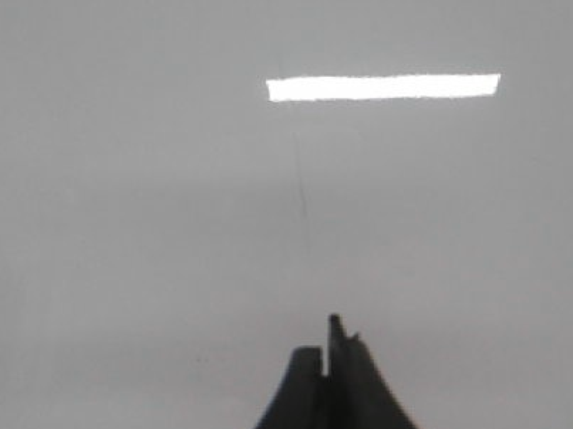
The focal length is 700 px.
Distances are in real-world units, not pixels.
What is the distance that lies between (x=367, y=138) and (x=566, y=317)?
0.393 ft

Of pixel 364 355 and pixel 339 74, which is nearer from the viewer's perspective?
pixel 364 355

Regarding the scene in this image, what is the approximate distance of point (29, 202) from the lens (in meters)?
0.319

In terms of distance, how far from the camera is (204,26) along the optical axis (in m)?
0.306

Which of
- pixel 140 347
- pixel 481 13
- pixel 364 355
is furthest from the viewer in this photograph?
pixel 140 347

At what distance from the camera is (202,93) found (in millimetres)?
309

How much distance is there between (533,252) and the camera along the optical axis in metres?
0.307

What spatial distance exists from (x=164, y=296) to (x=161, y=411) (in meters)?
0.054

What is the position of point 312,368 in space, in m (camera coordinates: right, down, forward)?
(0.004, 0.022, 0.102)

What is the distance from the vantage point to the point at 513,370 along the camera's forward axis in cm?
31.4

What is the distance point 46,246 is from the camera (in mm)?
320

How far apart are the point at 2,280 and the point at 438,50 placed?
22.0 centimetres

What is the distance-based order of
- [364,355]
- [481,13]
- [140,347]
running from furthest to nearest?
[140,347] → [481,13] → [364,355]

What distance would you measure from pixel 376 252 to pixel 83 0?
168 mm

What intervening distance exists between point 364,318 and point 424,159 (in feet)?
0.250

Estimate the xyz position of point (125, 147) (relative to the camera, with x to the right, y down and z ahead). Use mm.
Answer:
(-71, -30, 313)

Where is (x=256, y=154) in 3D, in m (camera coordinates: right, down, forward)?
(-0.013, -0.027, 0.310)

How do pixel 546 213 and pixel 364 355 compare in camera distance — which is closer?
pixel 364 355

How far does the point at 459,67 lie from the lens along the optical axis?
30.2 centimetres

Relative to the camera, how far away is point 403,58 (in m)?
0.303

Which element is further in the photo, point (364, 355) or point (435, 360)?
point (435, 360)

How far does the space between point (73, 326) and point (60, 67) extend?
0.378ft

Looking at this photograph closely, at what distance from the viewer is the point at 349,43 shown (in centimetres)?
30.4
